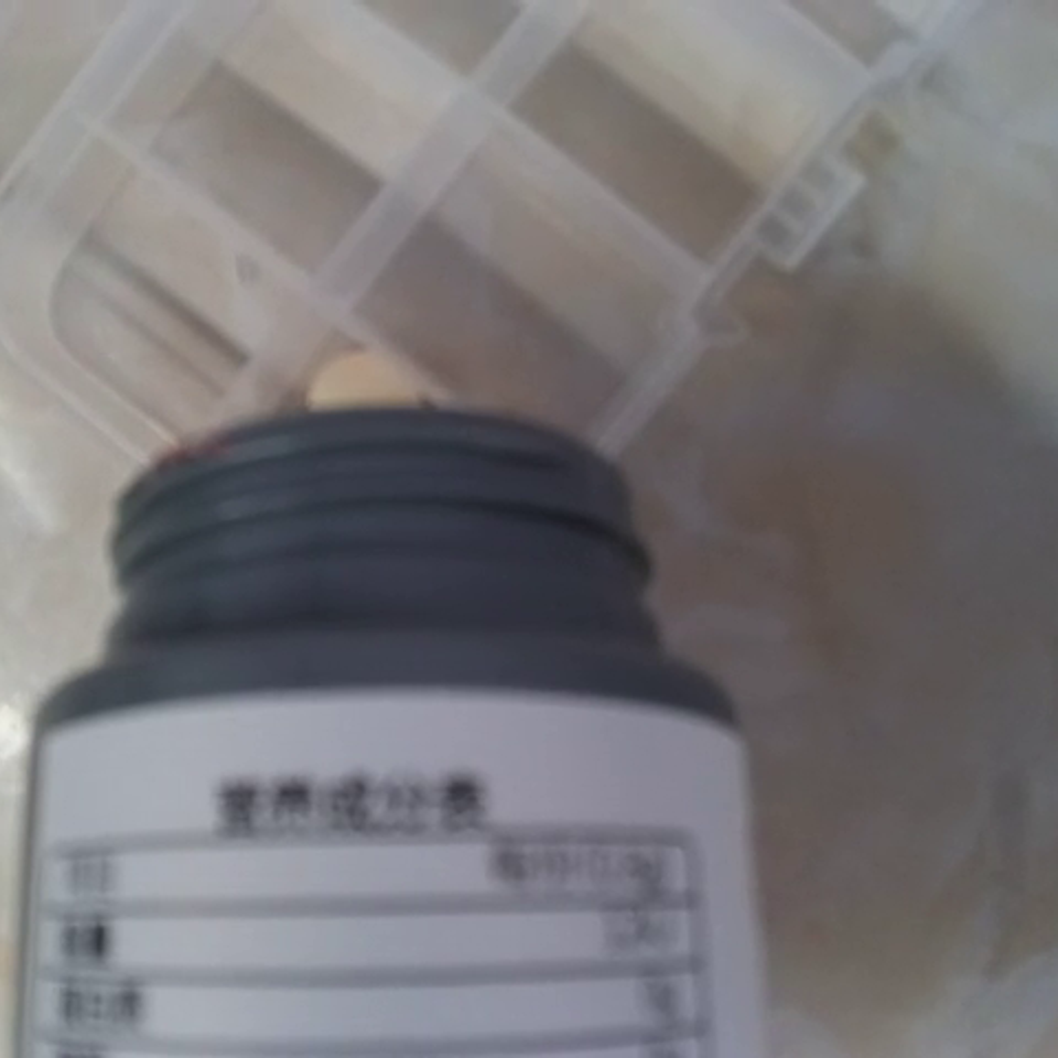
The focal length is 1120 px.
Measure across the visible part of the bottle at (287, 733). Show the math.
True size ≈ 4.5 cm
Edges: (36, 733), (737, 733)
Apparent size = 737 - 36 = 701 px
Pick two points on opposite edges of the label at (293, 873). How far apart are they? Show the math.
True size ≈ 4.4 cm
Edges: (31, 873), (750, 873)
Apparent size = 750 - 31 = 719 px
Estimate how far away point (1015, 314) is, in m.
0.114
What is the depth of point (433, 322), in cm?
12.5
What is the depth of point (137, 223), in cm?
12.9
